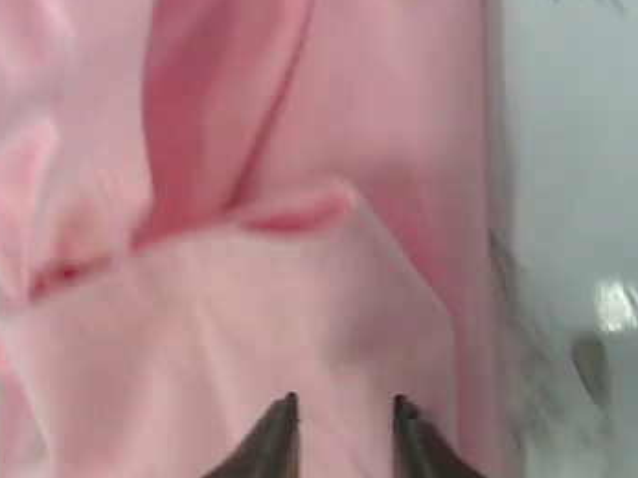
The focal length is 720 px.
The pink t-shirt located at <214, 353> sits 18 centimetres from the camera.
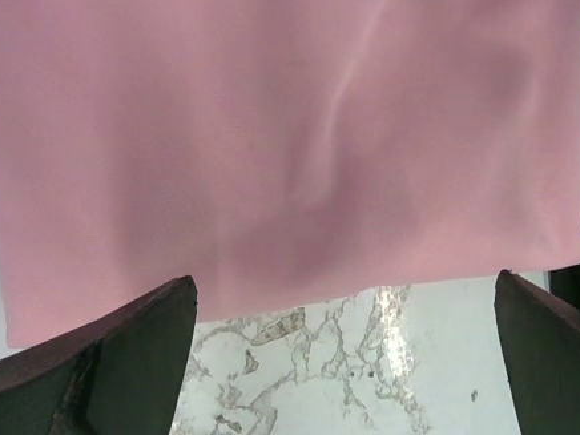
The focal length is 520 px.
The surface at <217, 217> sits 21 centimetres from the camera.
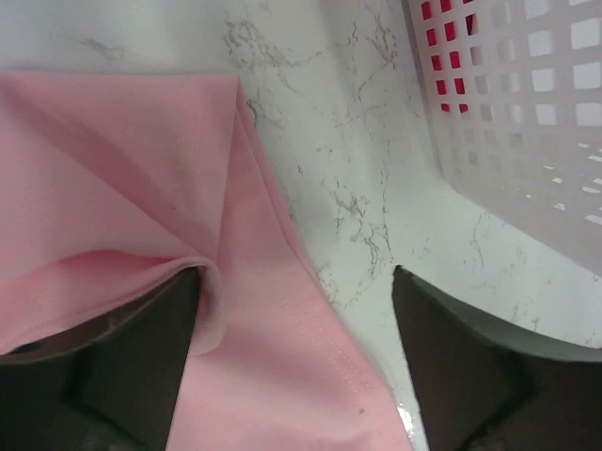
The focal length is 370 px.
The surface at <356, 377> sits 20 centimetres from the camera.
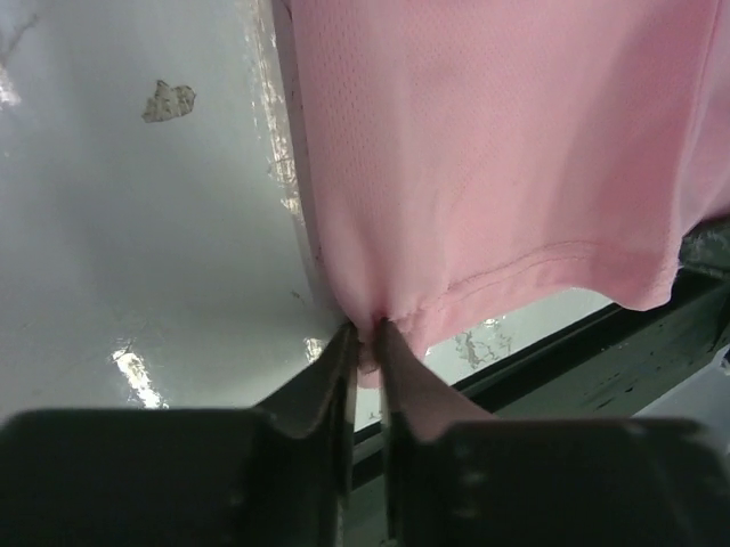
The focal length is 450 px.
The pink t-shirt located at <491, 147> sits 14 centimetres from the camera.
